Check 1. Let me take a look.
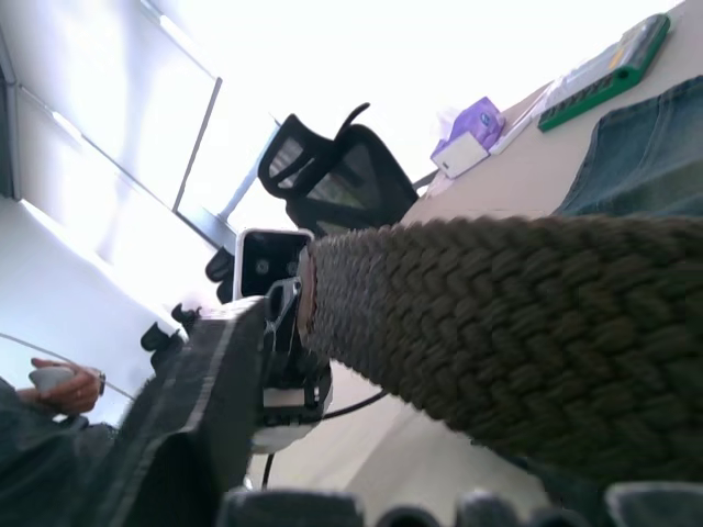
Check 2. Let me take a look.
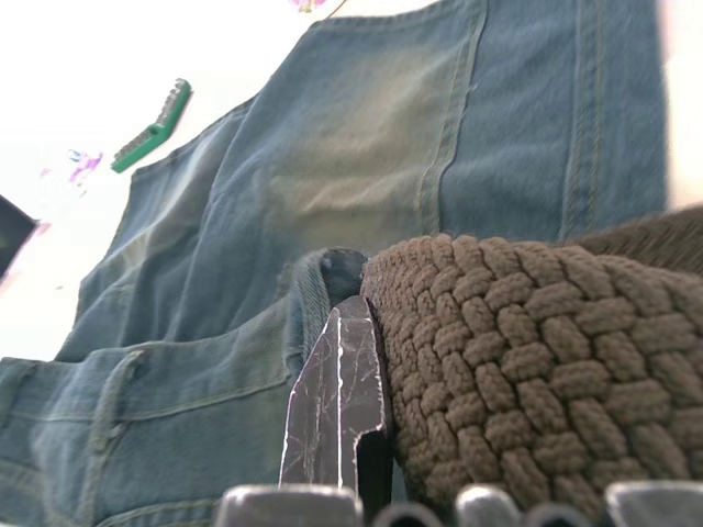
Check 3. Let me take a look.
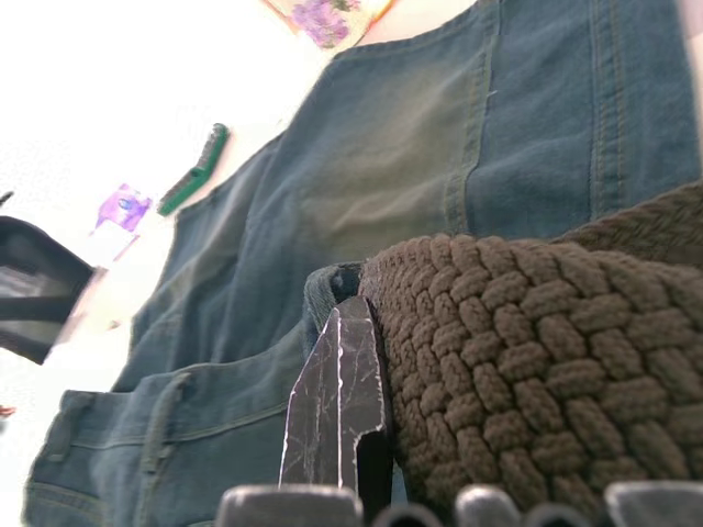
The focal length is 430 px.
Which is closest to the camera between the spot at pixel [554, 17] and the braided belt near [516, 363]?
braided belt near [516, 363]
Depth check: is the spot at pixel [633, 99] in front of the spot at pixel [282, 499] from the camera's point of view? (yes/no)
No.
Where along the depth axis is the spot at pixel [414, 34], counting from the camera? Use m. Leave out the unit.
0.353
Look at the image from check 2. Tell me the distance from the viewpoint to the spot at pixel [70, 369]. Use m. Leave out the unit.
0.320
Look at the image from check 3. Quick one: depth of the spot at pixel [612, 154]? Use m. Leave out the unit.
0.162
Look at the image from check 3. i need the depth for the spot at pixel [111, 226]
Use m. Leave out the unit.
0.757
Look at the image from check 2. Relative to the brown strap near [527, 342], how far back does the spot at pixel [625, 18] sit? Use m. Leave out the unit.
0.125
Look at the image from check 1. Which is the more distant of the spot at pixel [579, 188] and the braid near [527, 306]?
spot at pixel [579, 188]
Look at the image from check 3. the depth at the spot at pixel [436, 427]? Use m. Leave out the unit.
0.060
